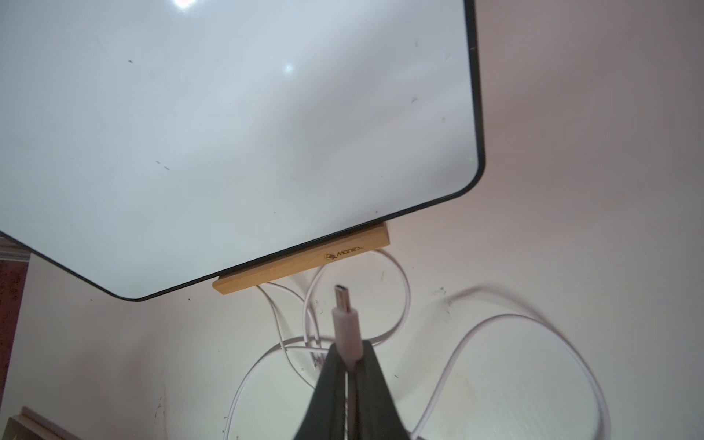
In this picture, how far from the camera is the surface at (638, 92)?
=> 22.5 cm
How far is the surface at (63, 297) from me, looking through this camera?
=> 44.9 cm
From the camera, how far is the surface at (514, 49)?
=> 27.5 cm
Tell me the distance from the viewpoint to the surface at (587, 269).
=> 20.5 cm
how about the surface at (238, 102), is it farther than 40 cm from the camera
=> Nope
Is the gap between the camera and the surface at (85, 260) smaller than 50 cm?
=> Yep
